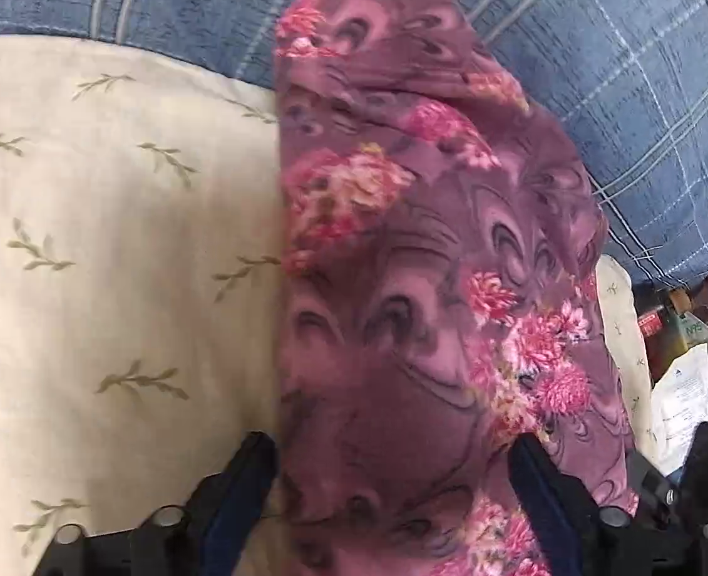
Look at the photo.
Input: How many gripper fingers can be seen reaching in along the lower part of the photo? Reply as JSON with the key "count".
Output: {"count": 2}
Input: Depth reading at the surface at (x=622, y=66), in mm?
Output: 161 millimeters.
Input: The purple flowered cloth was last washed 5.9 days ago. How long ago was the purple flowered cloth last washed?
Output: 5.9 days ago
Input: How far does the camera sit from the surface at (x=482, y=15), in mm?
Output: 145 millimeters.
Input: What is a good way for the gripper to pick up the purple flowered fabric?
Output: Pinch a raised fold gently and lift slowly so the cloth doesn't snag or slip.
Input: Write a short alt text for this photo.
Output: A gripper reaches over floral fabric lying on a cream leaf-print cloth, with blue checked fabric behind.
Input: Find the distance between the blue plaid bedding at pixel (x=662, y=84) and the camera. (in mm)
Output: 166 millimeters.
